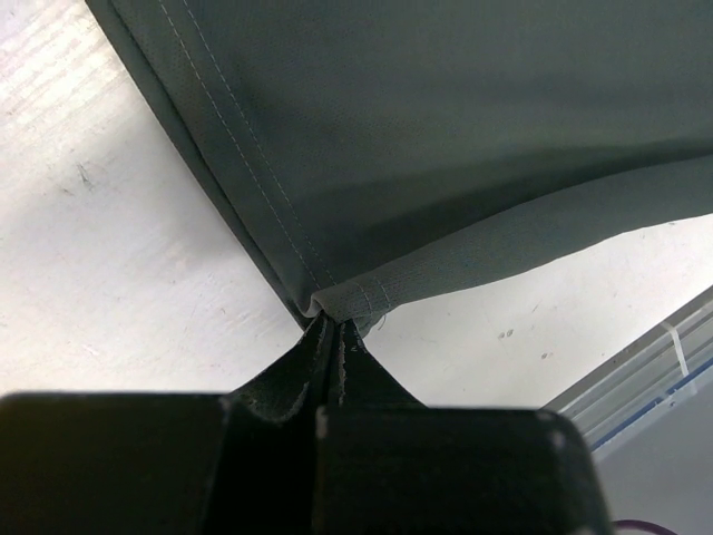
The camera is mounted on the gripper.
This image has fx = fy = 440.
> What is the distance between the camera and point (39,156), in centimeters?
approx. 13.7 centimeters
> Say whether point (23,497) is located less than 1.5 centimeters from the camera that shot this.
no
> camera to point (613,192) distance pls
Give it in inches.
approx. 7.9 inches
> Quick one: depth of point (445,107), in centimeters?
approx. 17.1 centimeters
